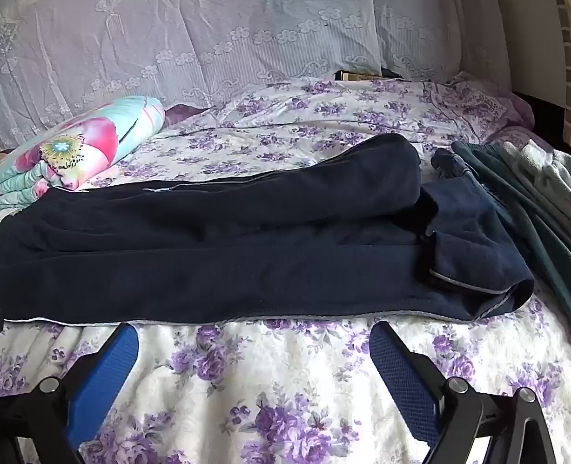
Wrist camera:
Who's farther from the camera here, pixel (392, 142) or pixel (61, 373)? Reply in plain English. Comparing how far pixel (392, 142) and pixel (61, 373) are from the camera, the farther is pixel (392, 142).
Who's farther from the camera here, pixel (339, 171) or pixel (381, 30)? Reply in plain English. Comparing how far pixel (339, 171) and pixel (381, 30) are from the camera, the farther is pixel (381, 30).
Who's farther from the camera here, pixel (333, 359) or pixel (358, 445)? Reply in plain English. Comparing how far pixel (333, 359) and pixel (358, 445) are from the camera, the farther is pixel (333, 359).
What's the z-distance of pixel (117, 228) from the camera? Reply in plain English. Pixel (117, 228) lies at roughly 0.280 m from the camera.
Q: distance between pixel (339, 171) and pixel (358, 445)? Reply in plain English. The 3D distance between pixel (339, 171) and pixel (358, 445) comes to 0.206 m.
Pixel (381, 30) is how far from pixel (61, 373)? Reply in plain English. As the crow flies, pixel (61, 373) to pixel (381, 30) is 0.820 m.
